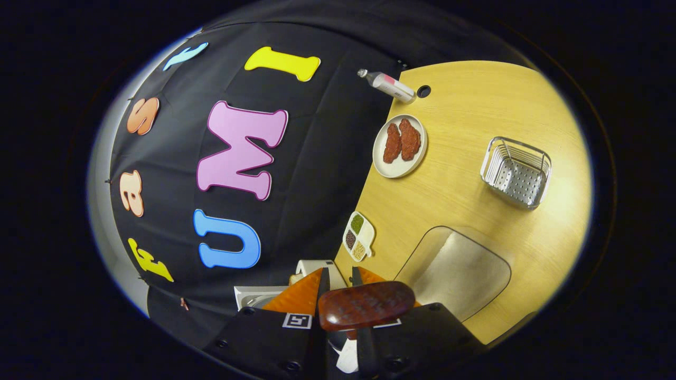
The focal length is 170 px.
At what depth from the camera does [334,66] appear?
1.687ft

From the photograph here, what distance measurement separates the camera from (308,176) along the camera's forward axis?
0.632 meters

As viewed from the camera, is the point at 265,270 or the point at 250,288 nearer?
the point at 250,288

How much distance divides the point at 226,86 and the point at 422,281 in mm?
931

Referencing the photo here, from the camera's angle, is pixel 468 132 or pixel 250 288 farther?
pixel 250 288

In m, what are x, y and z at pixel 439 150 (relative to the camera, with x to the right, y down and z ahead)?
(0.234, -0.115, 0.339)

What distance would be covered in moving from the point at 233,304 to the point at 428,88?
51.72 inches

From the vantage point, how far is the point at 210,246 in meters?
0.540

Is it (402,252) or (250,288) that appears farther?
(402,252)

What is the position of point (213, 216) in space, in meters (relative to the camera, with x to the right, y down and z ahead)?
(-0.499, 0.101, 0.533)

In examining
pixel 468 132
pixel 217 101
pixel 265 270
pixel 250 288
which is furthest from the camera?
pixel 265 270

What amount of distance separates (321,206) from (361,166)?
0.249 m

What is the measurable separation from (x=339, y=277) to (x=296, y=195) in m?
0.397

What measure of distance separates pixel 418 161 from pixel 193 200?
785 mm

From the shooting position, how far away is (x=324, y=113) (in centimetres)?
57.3

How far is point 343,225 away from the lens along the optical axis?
29.63 inches

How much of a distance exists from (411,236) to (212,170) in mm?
689

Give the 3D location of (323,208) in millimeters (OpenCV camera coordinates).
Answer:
(-64, 67, 694)

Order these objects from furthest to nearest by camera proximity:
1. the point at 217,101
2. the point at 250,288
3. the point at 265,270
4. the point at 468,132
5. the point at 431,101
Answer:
the point at 265,270
the point at 217,101
the point at 431,101
the point at 250,288
the point at 468,132

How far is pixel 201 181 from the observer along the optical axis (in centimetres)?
48.4

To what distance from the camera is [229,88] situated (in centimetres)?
41.6

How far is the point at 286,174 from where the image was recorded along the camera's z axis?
0.602 m

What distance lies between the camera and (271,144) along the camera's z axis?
1.804 ft
